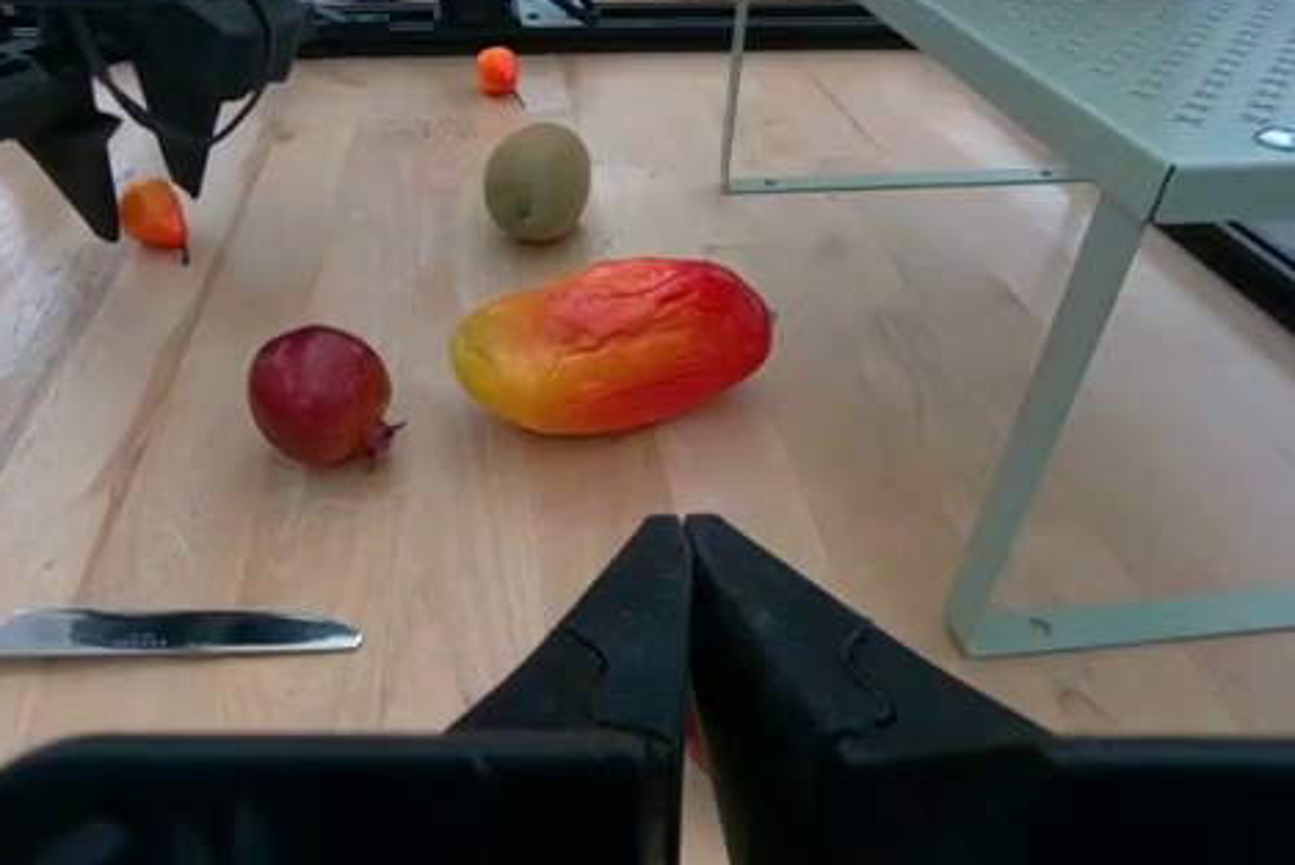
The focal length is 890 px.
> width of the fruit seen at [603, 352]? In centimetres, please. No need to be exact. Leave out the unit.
6
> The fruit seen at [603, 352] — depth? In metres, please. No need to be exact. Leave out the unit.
0.31
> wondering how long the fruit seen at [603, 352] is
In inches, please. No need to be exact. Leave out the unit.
5
